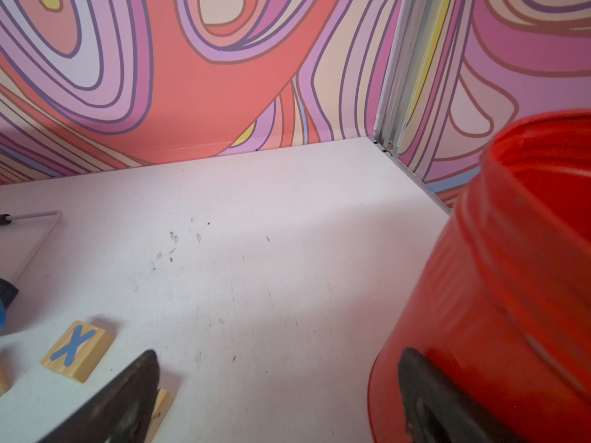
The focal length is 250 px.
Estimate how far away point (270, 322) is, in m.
0.202
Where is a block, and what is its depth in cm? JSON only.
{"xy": [78, 351], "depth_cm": 17.5}
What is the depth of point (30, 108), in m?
0.330
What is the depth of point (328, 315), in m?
0.205
